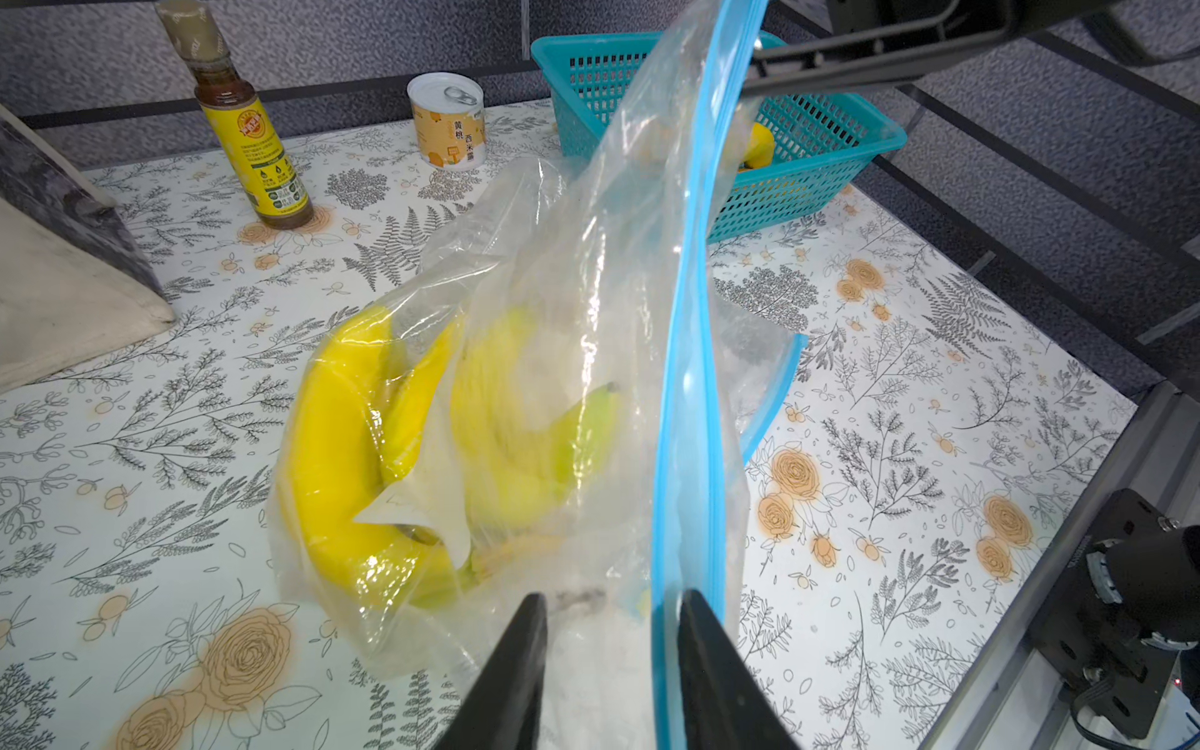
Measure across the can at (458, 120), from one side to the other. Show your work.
Actual size ≈ 7.1 cm
Edge pixels: (413, 123), (484, 119)
Size in pixels = √((484 − 413)² + (123 − 119)²) = 71 px
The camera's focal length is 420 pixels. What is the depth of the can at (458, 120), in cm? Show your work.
Depth = focal length × actual size / size in pixels = 420 × 7.1 / 71 = 42.0 cm
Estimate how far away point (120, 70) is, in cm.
38.3
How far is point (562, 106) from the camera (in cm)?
43.2
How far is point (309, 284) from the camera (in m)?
0.36
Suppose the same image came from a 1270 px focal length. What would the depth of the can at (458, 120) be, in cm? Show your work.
Depth = focal length × actual size / size in pixels = 1270 × 7.1 / 71 = 127.0 cm
